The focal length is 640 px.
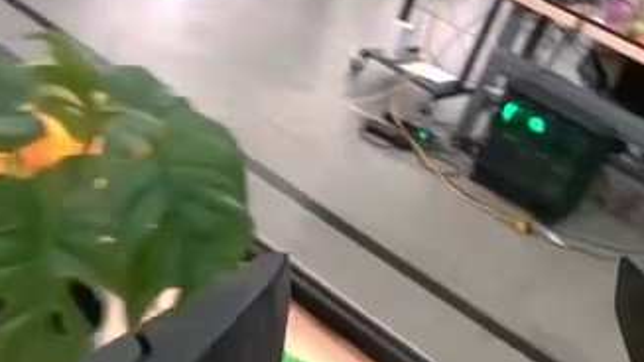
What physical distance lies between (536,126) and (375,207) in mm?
899

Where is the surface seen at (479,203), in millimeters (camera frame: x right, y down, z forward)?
(711, 101, 2827)

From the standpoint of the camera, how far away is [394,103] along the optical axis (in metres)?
3.49

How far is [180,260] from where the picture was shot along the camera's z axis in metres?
0.29

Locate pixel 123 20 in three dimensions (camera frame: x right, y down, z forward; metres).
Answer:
(-0.978, -0.801, 3.302)

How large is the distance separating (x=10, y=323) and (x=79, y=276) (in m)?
0.03

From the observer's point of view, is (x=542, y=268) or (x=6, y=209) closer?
(x=6, y=209)

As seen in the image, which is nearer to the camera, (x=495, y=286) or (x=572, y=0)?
(x=495, y=286)

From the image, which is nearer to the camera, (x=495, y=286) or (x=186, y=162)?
(x=186, y=162)

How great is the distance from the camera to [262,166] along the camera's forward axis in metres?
2.52

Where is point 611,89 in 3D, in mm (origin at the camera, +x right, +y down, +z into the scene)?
(1388, -439, 2930)

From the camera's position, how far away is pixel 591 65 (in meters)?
3.10

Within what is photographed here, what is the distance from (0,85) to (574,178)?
110.34 inches

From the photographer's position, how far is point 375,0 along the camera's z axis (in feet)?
17.14

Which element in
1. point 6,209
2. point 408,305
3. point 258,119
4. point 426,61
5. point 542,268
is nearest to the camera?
point 6,209

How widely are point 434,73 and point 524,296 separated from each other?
1.72 metres

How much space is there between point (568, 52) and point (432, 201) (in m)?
1.17

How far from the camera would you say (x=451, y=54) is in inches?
148.58

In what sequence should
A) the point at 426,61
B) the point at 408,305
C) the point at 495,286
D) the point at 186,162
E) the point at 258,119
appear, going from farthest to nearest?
the point at 426,61
the point at 258,119
the point at 495,286
the point at 408,305
the point at 186,162

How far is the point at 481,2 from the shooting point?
3.67 metres

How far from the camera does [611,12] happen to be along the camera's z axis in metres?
2.83

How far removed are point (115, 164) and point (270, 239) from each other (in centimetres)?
186.9

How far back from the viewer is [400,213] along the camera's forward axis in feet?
8.35
